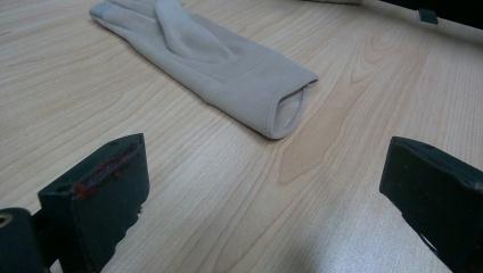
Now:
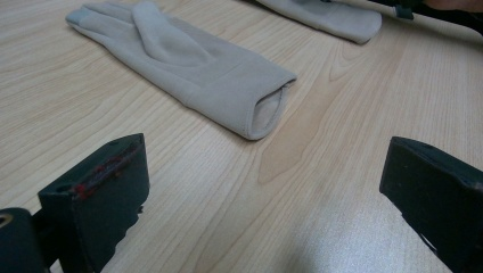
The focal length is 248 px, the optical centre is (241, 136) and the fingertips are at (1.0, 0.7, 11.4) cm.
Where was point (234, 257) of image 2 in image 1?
[254, 257]
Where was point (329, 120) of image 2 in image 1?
[351, 122]
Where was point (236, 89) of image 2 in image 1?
[257, 87]
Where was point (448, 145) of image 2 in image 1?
[475, 153]
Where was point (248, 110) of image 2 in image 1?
[270, 109]
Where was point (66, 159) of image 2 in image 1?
[88, 150]
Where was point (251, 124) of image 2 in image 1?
[272, 123]
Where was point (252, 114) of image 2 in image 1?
[274, 113]
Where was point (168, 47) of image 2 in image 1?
[189, 43]
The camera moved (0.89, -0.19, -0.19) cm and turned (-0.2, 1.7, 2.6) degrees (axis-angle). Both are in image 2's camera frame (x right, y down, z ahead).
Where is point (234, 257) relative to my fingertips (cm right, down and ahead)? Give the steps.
Same point in image 1: (254, 257)
Lens distortion: small
Without the rotation = (254, 257) rotated by (0.2, -1.7, -2.6) degrees = (252, 255)
Disparity in x = 252 - 234 = 18 px
Pixels from centre = 252 - 241 = 11 px
Depth = (focal length * move right - pixels from centre * move ahead) / disparity = (248 * 0.89 - 11 * (-0.19)) / 18 = (220.72 - (-2.09)) / 18 = 222.81 / 18 = 12.4 cm
Right of the camera = (x - centre x) * depth / focal length = (234 - 241) * 12.4 / 248 = -0.3 cm
Down from the camera = (y - centre y) * depth / focal length = (257 - 136) * 12.4 / 248 = 6.1 cm
From the fingertips = (right, down, depth) - fingertips = (-0.3, 6.1, 12.4) - (1.0, 0.7, 11.4) = (-1.3, 5.4, 1.0) cm
Would the fingertips close on that exact spot? no
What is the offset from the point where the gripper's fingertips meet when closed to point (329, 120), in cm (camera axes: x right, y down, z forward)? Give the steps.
Same point in image 1: (351, 122)
Lens distortion: small
Without the rotation = (351, 122) rotated by (0.2, -1.7, -2.6) degrees = (342, 117)
Disparity in x = 342 - 329 = 13 px
Pixels from centre = 342 - 241 = 101 px
Depth = (focal length * move right - pixels from centre * move ahead) / disparity = (248 * 0.89 - 101 * (-0.19)) / 13 = (220.72 - (-19.19)) / 13 = 239.91 / 13 = 18.5 cm
Right of the camera = (x - centre x) * depth / focal length = (329 - 241) * 18.5 / 248 = 6.6 cm
Down from the camera = (y - centre y) * depth / focal length = (120 - 136) * 18.5 / 248 = -1.2 cm
From the fingertips = (right, down, depth) - fingertips = (6.6, -1.2, 18.5) - (1.0, 0.7, 11.4) = (5.6, -1.9, 7.1) cm
Would the fingertips close on that exact spot? no
